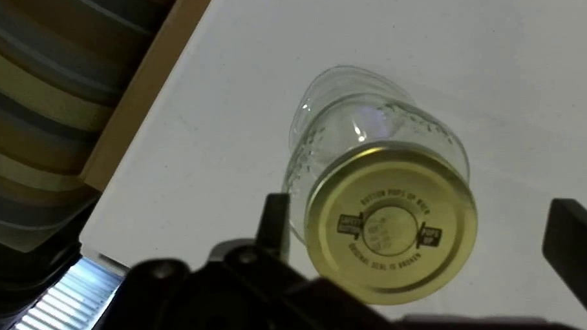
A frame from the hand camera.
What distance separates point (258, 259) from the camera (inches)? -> 4.6 inches
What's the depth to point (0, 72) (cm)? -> 39.4 centimeters
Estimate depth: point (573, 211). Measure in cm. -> 13.8 centimeters
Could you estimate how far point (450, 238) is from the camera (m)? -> 0.170 meters
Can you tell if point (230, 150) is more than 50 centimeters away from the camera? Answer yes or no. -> no
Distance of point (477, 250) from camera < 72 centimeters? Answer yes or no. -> yes
